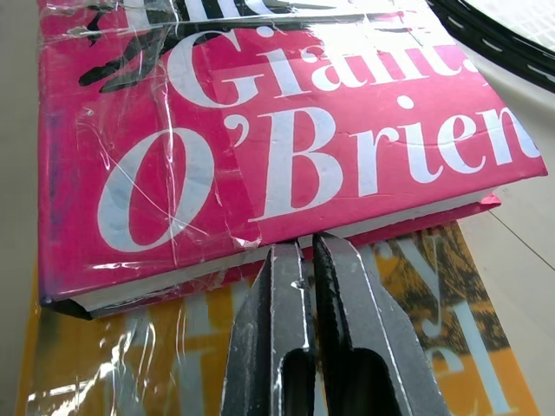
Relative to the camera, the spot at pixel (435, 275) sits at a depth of 12.9 cm.
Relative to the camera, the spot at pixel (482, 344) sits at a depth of 12.0 cm.
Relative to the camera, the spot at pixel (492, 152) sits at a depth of 11.2 cm.
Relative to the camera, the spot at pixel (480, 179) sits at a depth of 10.7 cm.
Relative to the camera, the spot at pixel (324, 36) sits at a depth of 12.6 cm.
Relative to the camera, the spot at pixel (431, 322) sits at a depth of 12.1 cm.
